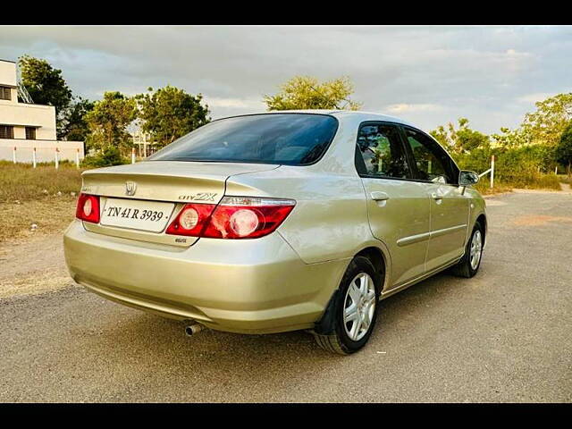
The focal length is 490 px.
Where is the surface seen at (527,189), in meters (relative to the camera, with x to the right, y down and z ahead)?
(10.31, -1.09, 20.72)

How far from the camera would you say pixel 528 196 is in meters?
16.9

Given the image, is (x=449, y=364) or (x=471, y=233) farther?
(x=471, y=233)

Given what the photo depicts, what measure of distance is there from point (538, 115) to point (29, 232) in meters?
51.8

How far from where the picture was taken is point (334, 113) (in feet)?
11.8

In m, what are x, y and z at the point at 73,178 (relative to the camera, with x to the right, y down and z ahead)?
(-6.32, -1.08, 14.47)

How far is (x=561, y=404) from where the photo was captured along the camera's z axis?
2637mm

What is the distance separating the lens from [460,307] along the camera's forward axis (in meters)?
4.39

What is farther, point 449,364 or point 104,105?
point 104,105

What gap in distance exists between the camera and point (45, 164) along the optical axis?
30.5 m

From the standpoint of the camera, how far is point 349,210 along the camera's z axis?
3115mm

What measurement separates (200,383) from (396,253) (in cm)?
171

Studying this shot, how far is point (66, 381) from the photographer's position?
284cm

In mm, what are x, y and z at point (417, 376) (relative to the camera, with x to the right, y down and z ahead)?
(799, 983, 2945)

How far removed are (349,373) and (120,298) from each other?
4.83 ft

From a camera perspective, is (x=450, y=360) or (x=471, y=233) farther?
(x=471, y=233)

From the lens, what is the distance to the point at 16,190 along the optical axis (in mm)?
11055

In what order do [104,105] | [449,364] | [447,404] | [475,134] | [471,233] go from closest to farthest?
[447,404] < [449,364] < [471,233] < [475,134] < [104,105]

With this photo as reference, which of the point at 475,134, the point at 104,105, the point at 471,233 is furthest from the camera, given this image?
the point at 104,105

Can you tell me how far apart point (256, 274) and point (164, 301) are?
0.60 meters

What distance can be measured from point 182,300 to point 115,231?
2.26ft

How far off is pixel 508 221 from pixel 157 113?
4049 centimetres

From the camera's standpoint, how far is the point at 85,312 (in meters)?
4.06
